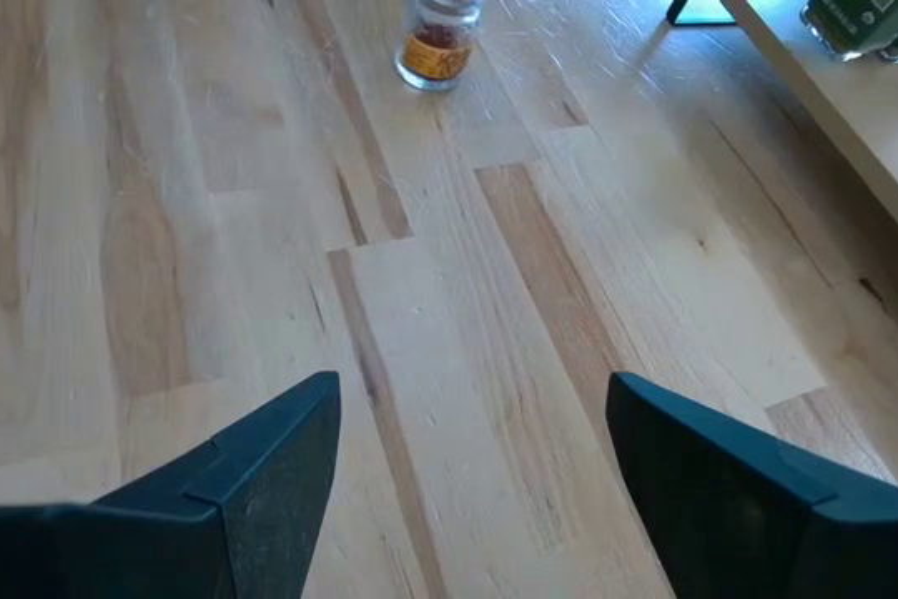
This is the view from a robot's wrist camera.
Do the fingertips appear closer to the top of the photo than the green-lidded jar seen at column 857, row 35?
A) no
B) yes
A)
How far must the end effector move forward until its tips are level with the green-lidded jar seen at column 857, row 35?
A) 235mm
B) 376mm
A)
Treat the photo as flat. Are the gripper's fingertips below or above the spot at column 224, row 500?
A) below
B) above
B)
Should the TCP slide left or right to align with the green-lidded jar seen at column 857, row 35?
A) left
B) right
B)
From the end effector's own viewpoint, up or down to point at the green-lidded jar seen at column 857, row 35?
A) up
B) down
A)
